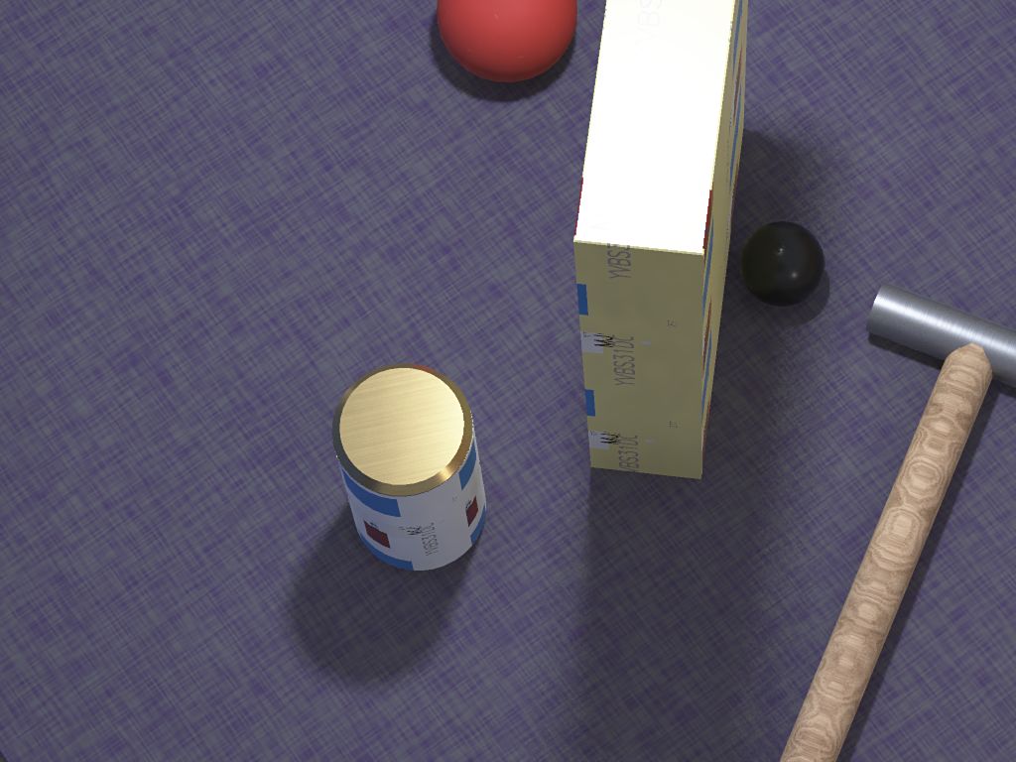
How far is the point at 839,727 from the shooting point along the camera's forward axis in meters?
1.658

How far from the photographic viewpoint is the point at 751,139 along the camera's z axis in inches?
70.64

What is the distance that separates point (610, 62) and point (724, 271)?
27.2 centimetres

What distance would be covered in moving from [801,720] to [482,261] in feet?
0.967

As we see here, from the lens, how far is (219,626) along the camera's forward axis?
1.714 meters

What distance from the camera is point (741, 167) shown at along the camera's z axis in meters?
1.789

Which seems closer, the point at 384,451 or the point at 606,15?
the point at 606,15

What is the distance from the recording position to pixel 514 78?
5.846 feet

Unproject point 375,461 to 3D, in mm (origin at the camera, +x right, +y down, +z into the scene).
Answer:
(-61, 38, 1611)

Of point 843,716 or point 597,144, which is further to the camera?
point 843,716

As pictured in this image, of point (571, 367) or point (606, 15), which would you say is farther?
point (571, 367)

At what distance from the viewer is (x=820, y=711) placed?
1658mm

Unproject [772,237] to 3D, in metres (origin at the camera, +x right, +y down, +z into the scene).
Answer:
(0.132, -0.071, 1.729)

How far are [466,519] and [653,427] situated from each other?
10.1 centimetres

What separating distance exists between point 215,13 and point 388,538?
32.9 cm

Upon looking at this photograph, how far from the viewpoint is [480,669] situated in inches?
66.92

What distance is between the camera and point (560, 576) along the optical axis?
171.5cm
